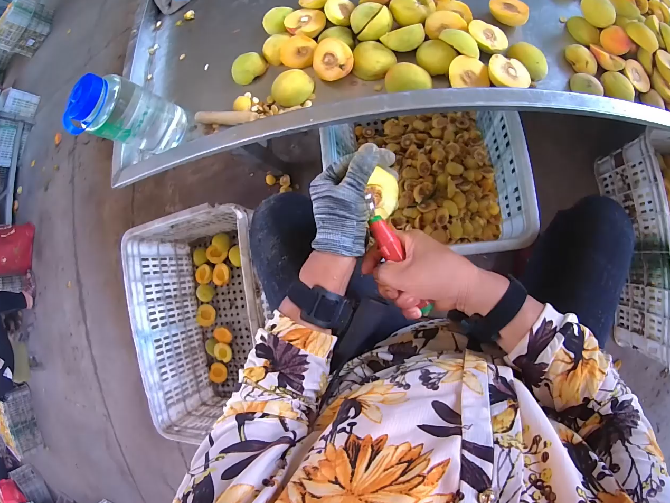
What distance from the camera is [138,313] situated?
674mm

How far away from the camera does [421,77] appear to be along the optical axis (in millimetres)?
369

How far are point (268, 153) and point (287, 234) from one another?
43.4 cm

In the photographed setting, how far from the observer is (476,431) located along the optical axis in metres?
0.19

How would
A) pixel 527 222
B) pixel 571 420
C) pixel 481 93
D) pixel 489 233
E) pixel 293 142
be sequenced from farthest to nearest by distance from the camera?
pixel 293 142 > pixel 489 233 > pixel 527 222 > pixel 481 93 > pixel 571 420

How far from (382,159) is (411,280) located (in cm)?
12.3

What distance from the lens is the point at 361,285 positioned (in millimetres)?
340

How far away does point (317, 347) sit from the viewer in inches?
12.47

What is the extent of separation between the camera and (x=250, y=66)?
17.10 inches

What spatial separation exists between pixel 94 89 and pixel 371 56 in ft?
1.20

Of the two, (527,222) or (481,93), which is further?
(527,222)

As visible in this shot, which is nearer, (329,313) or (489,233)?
(329,313)

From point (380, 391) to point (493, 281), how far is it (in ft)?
0.47

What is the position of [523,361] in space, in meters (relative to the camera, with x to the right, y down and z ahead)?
(0.179, 0.097, 0.255)

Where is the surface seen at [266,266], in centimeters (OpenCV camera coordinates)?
(-9.1, 1.9, 42.5)

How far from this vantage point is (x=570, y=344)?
22.5 cm

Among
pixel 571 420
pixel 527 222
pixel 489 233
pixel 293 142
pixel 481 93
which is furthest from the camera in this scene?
pixel 293 142

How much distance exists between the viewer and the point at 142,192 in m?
0.97

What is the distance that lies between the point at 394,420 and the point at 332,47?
446 mm

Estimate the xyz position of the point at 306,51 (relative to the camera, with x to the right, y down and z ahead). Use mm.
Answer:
(-37, -294, 411)

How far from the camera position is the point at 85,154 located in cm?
109.5

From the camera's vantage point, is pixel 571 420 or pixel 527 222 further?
pixel 527 222

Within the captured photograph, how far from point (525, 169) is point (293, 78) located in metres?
0.39
